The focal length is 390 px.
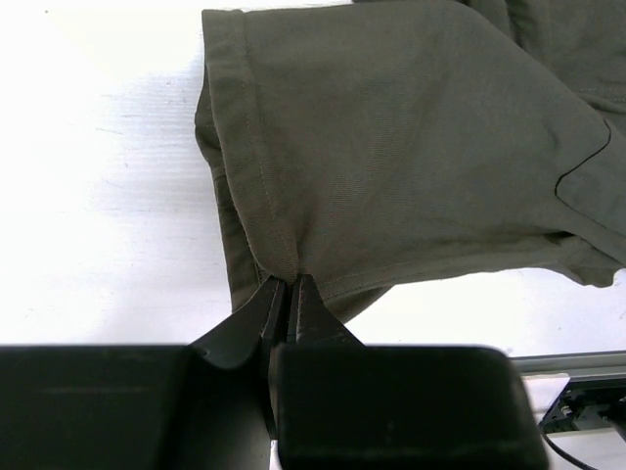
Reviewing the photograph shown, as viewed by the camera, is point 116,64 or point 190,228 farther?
point 190,228

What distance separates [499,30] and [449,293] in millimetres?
210

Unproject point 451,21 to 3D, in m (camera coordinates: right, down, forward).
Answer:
(0.079, -0.118, 0.206)

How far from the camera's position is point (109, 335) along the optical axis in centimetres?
31.9

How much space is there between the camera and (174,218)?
266 millimetres

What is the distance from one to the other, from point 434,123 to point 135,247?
21.9cm

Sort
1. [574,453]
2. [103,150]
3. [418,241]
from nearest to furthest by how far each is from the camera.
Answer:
[103,150]
[418,241]
[574,453]

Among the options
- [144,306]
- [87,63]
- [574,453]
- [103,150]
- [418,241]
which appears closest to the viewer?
[87,63]

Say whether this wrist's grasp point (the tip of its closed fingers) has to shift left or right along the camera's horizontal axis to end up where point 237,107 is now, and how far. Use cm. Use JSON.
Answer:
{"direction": "left", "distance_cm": 3.2}

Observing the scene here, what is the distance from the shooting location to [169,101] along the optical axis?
8.79 inches

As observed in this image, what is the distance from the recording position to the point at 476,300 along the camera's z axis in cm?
35.1

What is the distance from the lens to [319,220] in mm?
237

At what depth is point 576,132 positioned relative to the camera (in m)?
0.247

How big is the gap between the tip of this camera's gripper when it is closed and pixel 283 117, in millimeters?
110

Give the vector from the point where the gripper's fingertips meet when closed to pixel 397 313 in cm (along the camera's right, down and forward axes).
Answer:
(8.9, 5.1, 19.8)

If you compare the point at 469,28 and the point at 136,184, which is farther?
the point at 136,184

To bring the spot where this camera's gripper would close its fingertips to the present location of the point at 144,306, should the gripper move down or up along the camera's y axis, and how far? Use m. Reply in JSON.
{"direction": "down", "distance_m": 0.038}

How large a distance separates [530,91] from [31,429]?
0.276 metres

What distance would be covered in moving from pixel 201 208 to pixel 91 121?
8.3cm

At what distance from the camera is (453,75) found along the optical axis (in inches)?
8.73

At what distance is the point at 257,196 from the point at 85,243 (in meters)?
0.144

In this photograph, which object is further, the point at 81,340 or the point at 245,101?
the point at 81,340

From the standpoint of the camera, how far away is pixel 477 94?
9.01 inches

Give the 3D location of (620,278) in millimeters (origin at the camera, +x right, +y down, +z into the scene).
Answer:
(297, 38, 358)

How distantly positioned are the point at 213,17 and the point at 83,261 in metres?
0.191

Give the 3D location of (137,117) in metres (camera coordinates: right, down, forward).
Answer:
(-0.100, -0.071, 0.226)

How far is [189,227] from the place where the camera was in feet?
0.892
